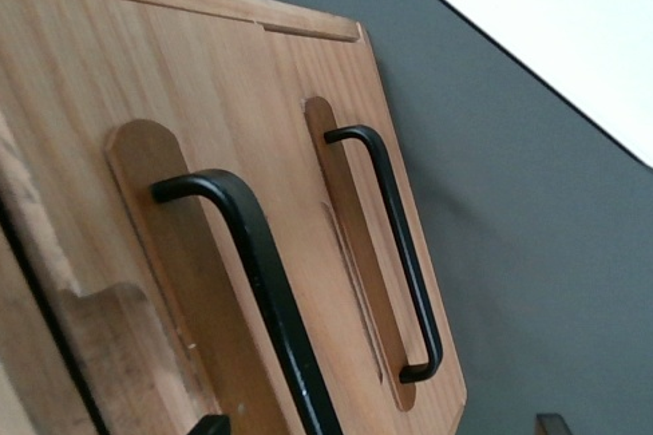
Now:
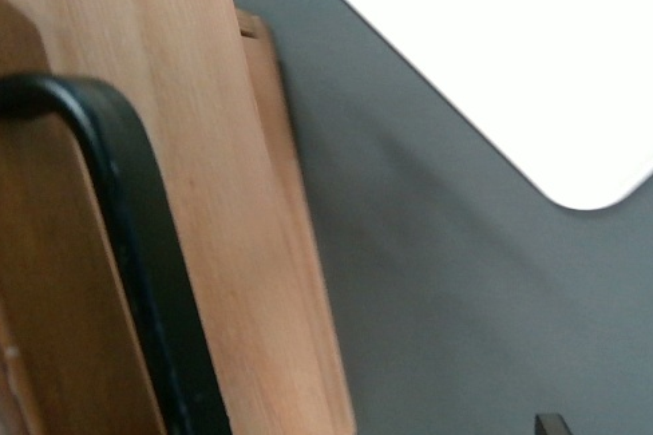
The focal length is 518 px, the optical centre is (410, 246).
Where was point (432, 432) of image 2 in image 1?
[539, 389]
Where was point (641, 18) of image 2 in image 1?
out of view
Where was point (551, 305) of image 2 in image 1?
[650, 264]
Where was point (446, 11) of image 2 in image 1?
[539, 2]
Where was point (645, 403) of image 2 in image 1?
out of view
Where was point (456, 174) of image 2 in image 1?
[554, 151]
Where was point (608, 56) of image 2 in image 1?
out of view
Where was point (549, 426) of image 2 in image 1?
on the gripper
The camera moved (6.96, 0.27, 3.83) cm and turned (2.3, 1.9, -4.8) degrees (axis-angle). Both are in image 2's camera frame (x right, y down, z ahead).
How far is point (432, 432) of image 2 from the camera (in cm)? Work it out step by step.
In image 1: (539, 389)
Lens distortion: small
Corrected for the turn = (539, 389) rotated by (-2.3, -1.9, 4.8) degrees = (509, 420)
Disparity in x = 509 - 432 = 77 px
Pixels from centre = 509 - 410 = 99 px
Depth = (focal length * move right - pixels from centre * move ahead) / disparity = (518 * 6.96 - 99 * 3.83) / 77 = (3605.28 - 379.17) / 77 = 3226.11 / 77 = 41.9 cm
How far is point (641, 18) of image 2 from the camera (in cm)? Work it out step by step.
In image 1: out of view, so can't triangulate
Estimated depth ~ 30.3 cm
